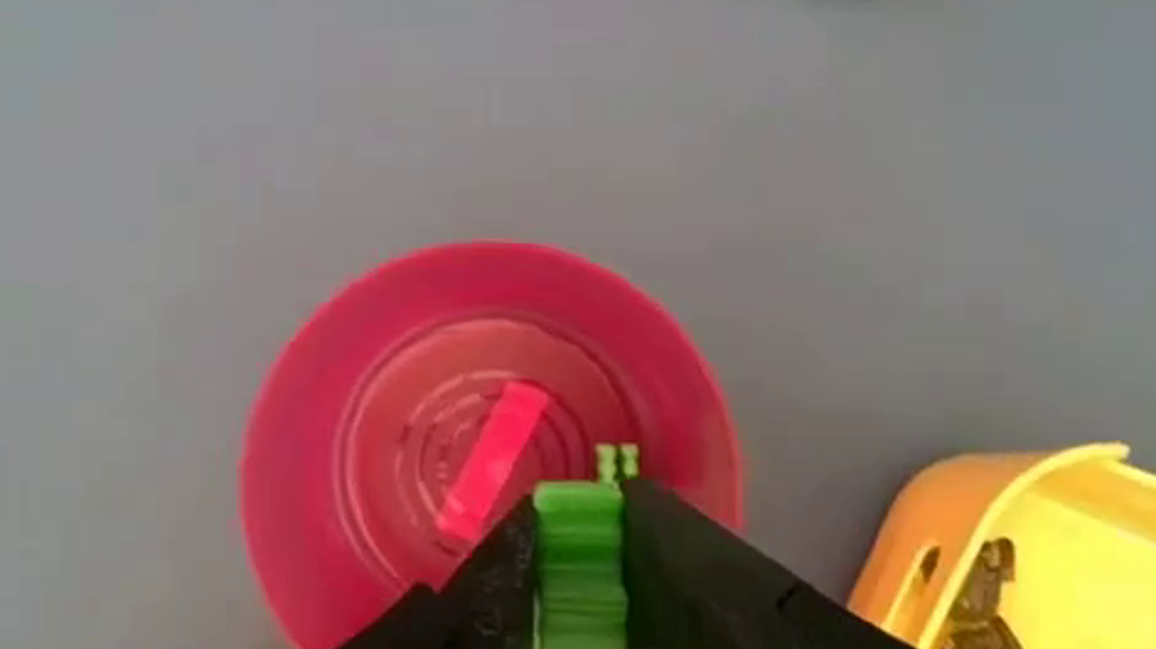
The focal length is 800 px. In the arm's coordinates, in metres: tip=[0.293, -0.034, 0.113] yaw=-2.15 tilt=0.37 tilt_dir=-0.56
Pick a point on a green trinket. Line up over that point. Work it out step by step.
Green trinket: at (576, 613)
Spot straight below the gripper: (553, 518)
Gap right in the image ≈ 0.002 m
Gap up in the image ≈ -0.011 m
Image right, in the arm's axes = (cos(yaw), sin(yaw)) = (cos(-2.15), sin(-2.15)) = (-0.547, -0.837)
Image up, in the arm's axes = (-sin(yaw), cos(yaw)) = (0.837, -0.547)
Move = gap right × image right + gap up × image up = 0.002 × (-0.547, -0.837) + (-0.011) × (0.837, -0.547) = (-0.010, 0.004) m
Goal = tip + move = (0.293, -0.034) + (-0.010, 0.004) = (0.283, -0.030) m
Length of the move = √((-0.010)² + 0.004²) = 0.011 m
Lined up before the move (within 0.02 m)? 0.011 < 0.02, so yes
